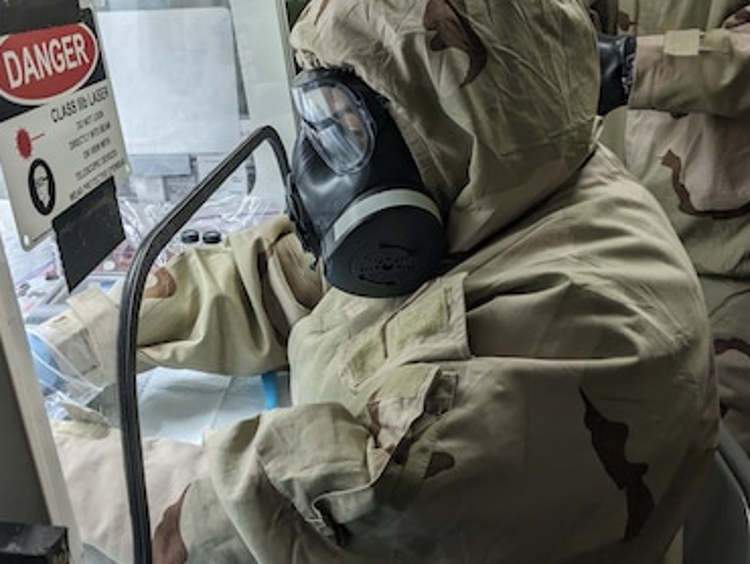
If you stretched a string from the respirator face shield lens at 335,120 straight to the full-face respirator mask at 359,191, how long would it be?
8 centimeters
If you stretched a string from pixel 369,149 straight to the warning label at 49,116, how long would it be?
33 centimeters
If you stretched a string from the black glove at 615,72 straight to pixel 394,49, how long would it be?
67 centimeters
